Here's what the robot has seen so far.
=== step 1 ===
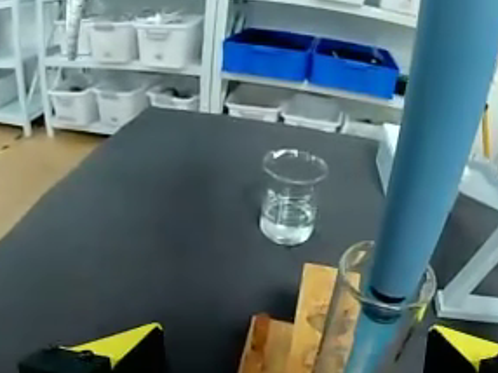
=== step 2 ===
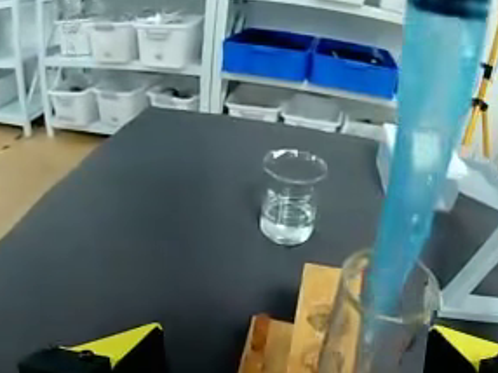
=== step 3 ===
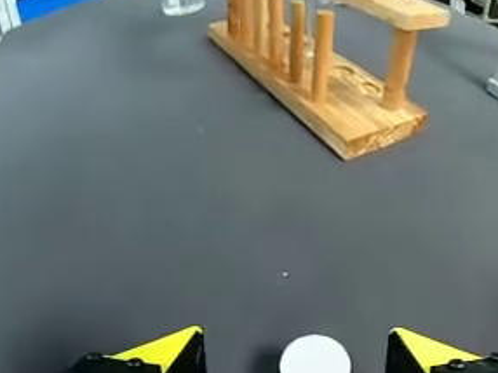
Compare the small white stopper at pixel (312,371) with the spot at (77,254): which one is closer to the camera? The small white stopper at pixel (312,371).
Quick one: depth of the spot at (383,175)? About 7.7 in.
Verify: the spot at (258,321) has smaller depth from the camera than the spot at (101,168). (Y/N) Y.
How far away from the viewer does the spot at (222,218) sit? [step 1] About 16.5 in.
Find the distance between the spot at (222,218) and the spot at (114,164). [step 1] About 7.7 in.
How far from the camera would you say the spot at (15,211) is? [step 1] About 62.5 in.
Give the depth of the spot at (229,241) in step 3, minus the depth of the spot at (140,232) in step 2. -8.5 in.
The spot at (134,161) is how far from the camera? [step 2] About 20.3 in.
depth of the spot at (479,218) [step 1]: About 17.5 in.
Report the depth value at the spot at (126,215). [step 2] About 16.2 in.
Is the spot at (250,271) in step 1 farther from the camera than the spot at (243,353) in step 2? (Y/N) Y.
